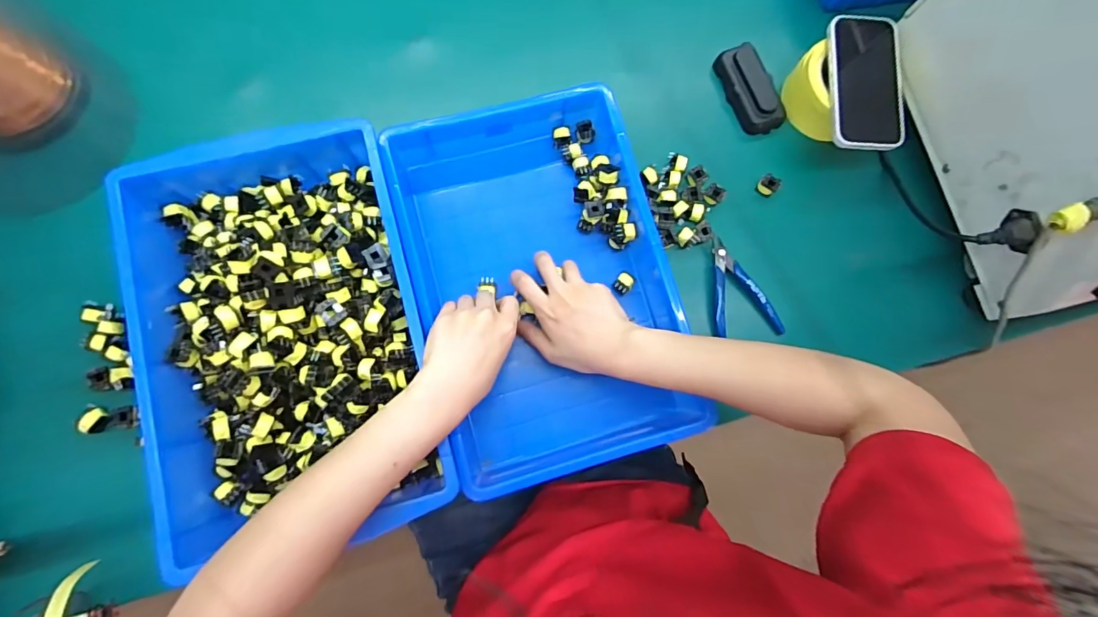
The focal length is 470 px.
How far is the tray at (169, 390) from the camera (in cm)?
42.5
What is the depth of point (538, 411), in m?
0.45
